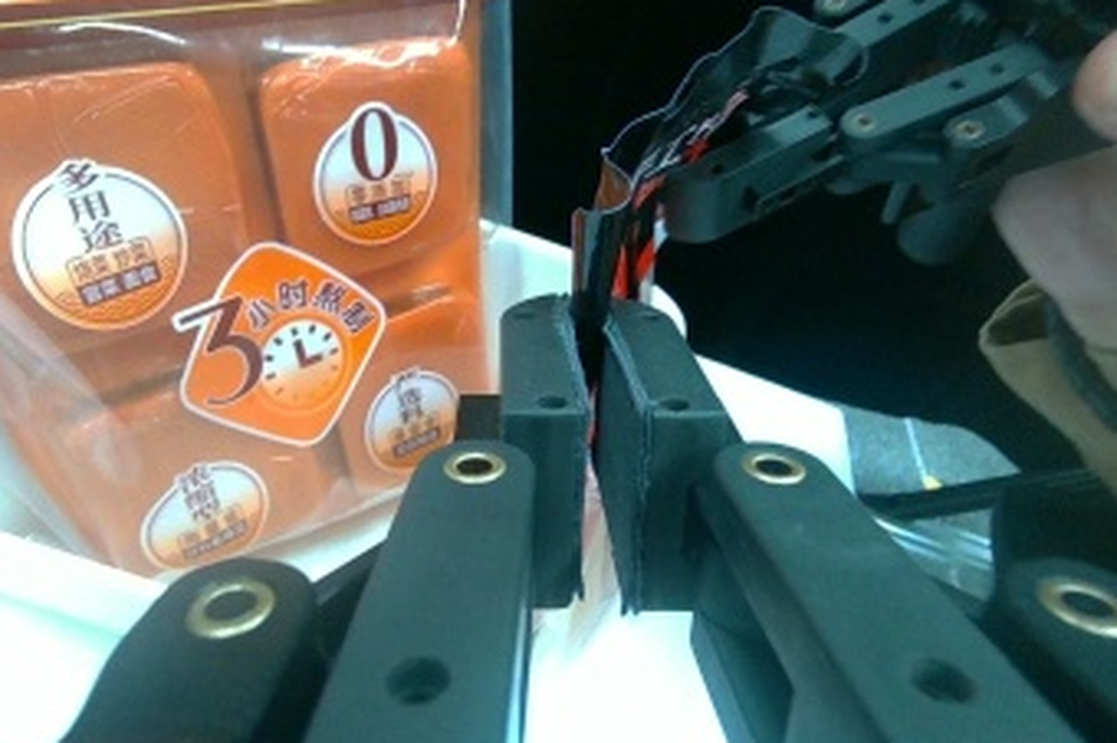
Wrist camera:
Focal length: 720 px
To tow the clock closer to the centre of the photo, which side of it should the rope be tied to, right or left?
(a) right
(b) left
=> a
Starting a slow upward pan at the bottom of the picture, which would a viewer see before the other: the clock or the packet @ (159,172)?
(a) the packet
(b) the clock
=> b
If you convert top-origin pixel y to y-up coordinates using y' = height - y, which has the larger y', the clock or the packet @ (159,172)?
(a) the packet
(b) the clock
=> a
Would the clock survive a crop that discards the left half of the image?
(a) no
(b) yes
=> a
